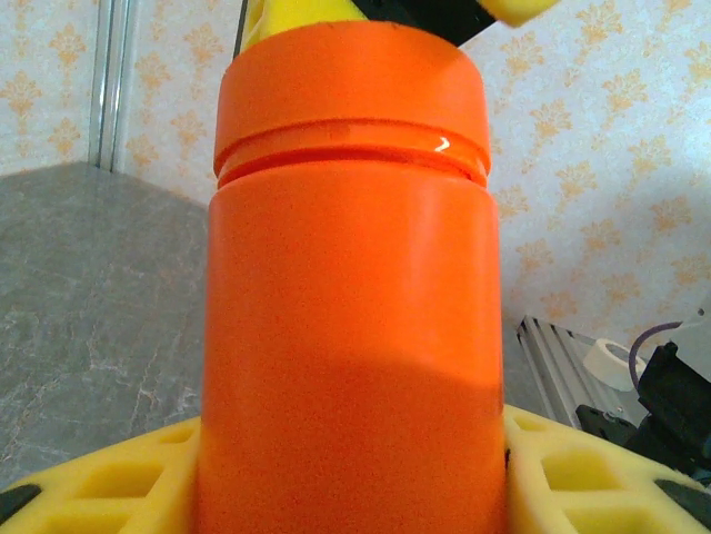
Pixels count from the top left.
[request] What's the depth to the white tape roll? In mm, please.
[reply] 562mm
